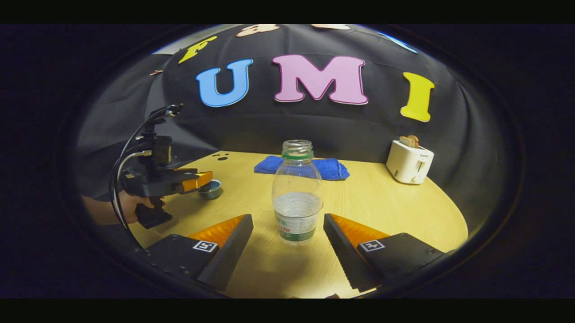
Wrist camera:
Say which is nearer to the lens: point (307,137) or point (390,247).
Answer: point (390,247)
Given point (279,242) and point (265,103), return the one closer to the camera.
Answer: point (279,242)
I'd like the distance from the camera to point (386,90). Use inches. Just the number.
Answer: 16.3
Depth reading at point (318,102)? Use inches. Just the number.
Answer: 20.5
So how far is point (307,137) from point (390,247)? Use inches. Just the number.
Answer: 23.5
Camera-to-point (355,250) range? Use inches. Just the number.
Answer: 3.0
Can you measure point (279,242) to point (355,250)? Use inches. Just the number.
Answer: 7.9
